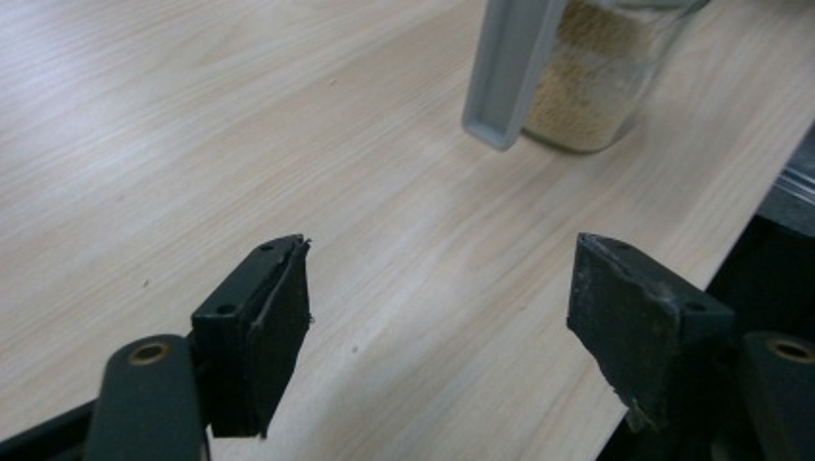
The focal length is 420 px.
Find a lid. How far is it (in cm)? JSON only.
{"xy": [519, 29], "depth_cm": 12.7}
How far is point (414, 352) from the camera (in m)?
0.14
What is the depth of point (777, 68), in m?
0.23
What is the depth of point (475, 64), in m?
0.14
